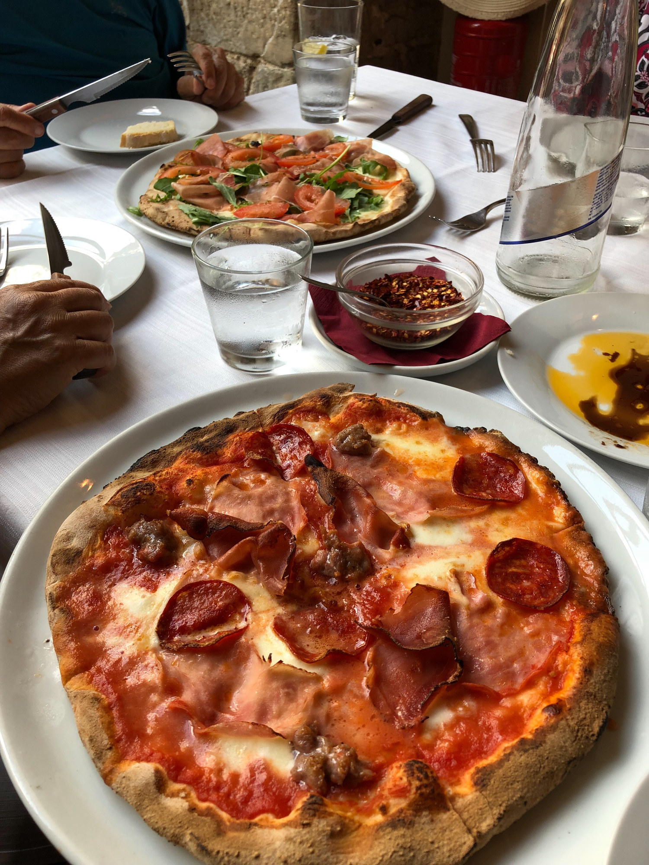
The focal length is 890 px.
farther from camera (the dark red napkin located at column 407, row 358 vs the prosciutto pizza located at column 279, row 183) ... The prosciutto pizza
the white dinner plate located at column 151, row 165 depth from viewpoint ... 97 centimeters
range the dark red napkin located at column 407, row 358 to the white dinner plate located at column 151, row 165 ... 46 centimeters
